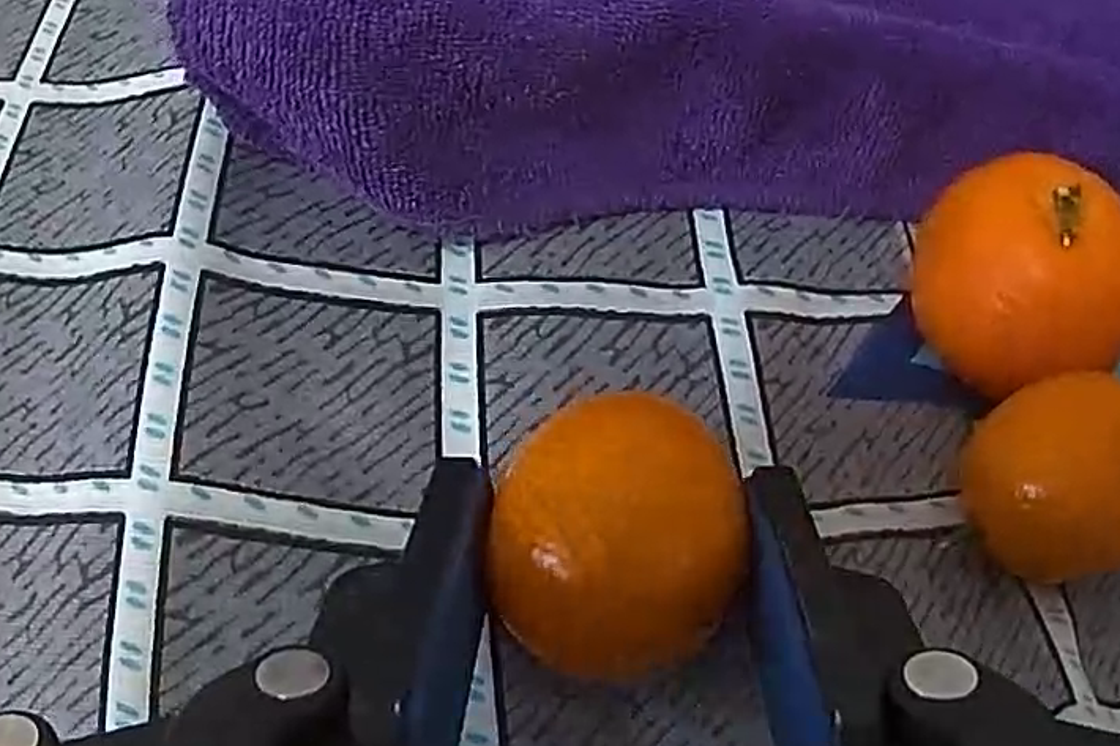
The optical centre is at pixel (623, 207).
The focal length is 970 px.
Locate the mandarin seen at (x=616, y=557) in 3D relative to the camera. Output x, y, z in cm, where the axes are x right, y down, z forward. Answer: [0.0, 3.2, 9.8]
